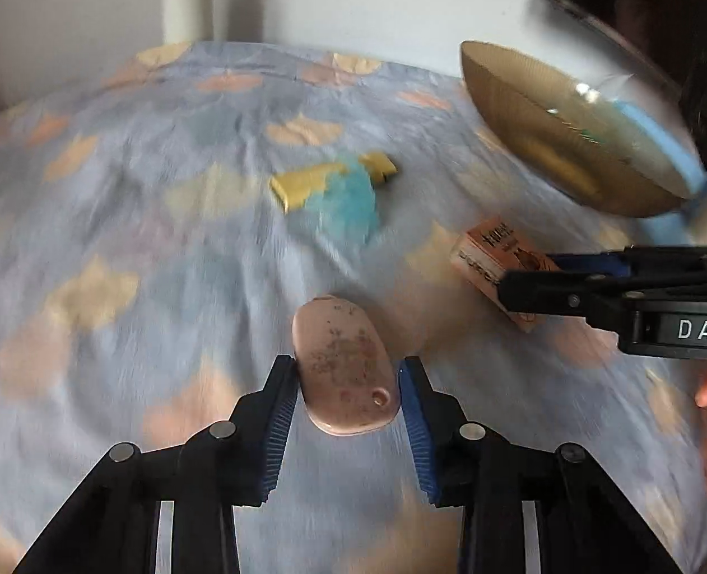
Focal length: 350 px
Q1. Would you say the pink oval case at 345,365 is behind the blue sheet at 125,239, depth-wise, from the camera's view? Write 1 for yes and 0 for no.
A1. 0

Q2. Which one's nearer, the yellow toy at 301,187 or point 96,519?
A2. point 96,519

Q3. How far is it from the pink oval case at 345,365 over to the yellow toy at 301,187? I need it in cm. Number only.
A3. 10.5

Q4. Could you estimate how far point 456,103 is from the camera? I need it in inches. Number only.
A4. 12.1

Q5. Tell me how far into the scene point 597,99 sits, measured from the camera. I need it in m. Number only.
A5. 0.302

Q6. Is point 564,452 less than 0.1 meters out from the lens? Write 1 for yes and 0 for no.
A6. 1

